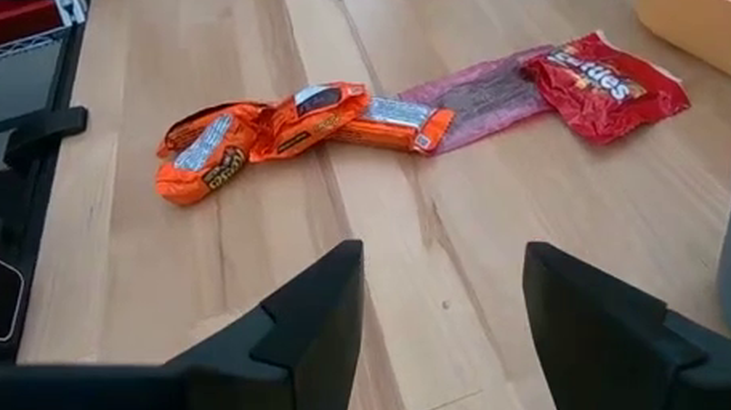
Q1. If the camera photo were rotated 180 degrees, which side of the red packet at (601, 80) would the pale mauve packet at (472, 101) appear on: right or left?
A1. right

Q2. Viewing this photo upside down, on which side of the pale mauve packet at (472, 101) does the red packet at (601, 80) appear: right or left?
A2. left

